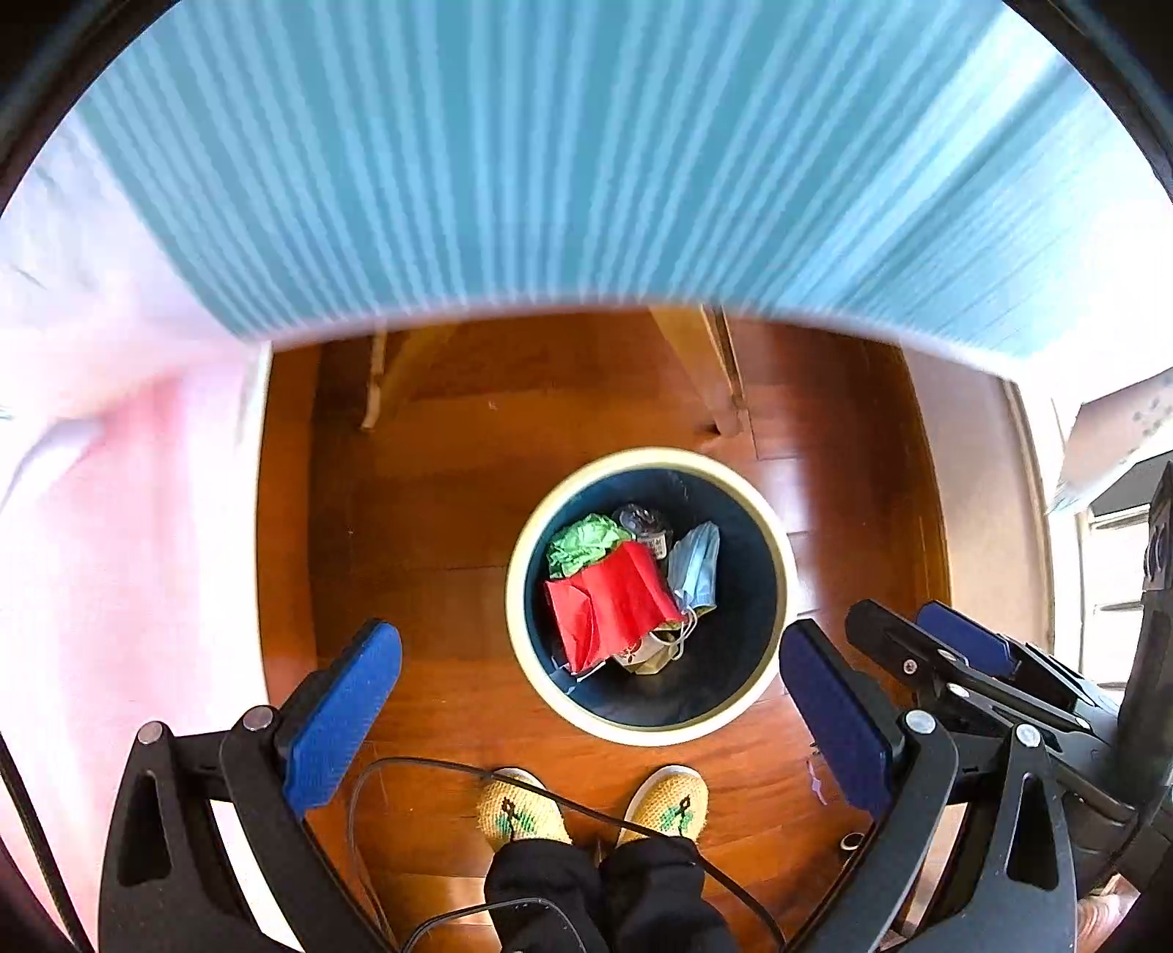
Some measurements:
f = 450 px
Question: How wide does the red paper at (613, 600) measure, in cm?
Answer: 10.2 cm

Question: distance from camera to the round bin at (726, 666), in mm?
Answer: 396 mm

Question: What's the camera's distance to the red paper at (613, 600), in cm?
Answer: 40.5 cm

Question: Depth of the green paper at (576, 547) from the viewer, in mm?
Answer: 411 mm

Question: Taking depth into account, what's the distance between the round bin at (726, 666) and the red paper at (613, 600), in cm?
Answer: 12.9 cm

